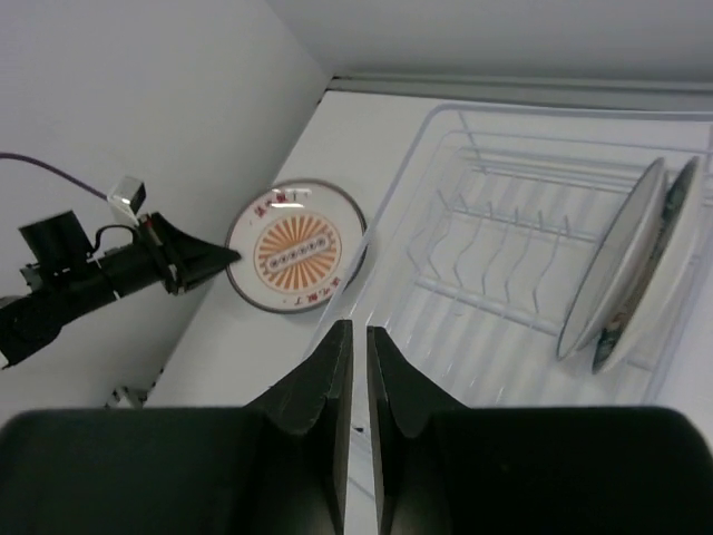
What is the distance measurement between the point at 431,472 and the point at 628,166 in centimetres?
52.5

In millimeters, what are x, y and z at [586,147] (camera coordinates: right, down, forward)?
(259, -146, 507)

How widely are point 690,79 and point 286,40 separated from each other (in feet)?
2.320

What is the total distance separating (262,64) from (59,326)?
0.628m

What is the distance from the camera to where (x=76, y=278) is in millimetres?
490

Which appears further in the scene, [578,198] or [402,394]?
[578,198]

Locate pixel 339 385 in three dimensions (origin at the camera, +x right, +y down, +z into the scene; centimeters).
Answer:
(-0.5, 2.4, 9.4)

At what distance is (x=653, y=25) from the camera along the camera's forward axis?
1.517 ft

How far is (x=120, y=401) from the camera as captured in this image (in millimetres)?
821

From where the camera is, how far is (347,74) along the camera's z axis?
2.874 feet

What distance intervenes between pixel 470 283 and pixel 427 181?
17.7 cm

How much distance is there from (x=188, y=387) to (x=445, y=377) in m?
0.457

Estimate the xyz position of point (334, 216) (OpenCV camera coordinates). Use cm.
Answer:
(-4.6, -8.6, 67.6)

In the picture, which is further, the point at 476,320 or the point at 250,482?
the point at 476,320

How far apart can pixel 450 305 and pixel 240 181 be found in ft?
1.904

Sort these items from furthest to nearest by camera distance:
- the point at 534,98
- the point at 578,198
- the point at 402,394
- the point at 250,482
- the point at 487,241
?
the point at 534,98
the point at 487,241
the point at 578,198
the point at 402,394
the point at 250,482

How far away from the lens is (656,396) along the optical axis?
0.379m

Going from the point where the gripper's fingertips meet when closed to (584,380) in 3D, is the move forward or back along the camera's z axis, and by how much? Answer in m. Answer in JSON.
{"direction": "forward", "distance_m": 0.266}

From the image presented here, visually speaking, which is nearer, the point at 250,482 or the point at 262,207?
the point at 250,482

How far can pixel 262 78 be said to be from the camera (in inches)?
34.52

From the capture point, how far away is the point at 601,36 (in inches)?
19.90

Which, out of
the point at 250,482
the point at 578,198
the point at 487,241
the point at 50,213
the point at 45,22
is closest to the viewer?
the point at 250,482

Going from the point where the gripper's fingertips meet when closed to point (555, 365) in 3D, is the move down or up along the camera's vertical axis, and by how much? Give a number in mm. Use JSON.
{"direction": "down", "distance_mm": 70}

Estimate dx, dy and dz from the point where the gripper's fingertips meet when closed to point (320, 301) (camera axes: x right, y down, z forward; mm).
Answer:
(-60, 19, 470)

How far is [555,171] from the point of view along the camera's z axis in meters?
0.517

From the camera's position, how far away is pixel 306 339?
627 millimetres

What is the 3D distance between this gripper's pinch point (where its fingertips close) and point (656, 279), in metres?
0.219
